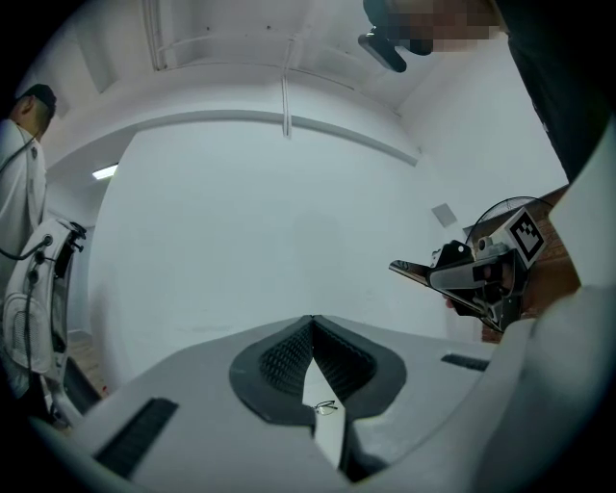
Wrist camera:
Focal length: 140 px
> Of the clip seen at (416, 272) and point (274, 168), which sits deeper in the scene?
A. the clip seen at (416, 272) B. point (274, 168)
B
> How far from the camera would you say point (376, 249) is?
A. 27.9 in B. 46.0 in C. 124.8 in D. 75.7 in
A
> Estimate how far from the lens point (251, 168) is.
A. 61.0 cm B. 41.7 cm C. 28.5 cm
A
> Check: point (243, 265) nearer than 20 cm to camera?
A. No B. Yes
A
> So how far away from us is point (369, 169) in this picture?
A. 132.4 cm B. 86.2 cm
B
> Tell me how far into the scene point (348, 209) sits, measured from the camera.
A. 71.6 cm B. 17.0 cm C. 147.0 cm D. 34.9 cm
A
